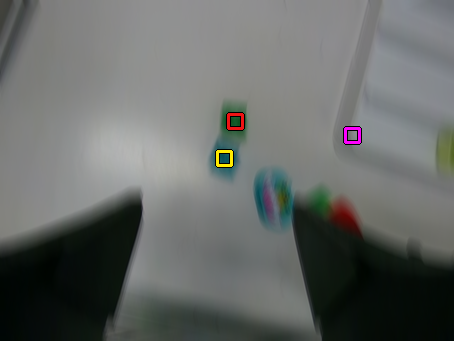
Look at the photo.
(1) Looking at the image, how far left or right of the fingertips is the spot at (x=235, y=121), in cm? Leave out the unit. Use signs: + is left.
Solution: -1.5
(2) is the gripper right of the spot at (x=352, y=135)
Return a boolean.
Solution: False
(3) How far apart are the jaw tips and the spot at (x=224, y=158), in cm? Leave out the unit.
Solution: 20.8
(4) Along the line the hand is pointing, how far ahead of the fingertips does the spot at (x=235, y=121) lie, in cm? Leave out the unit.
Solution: 19.4
